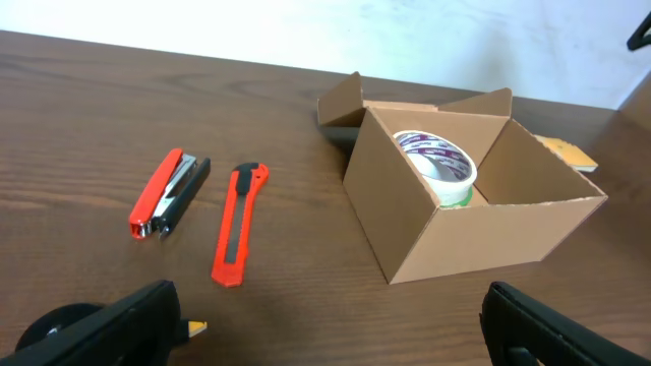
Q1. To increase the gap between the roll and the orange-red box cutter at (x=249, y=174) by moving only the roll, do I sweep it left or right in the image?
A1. right

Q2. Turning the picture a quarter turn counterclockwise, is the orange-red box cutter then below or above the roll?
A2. below

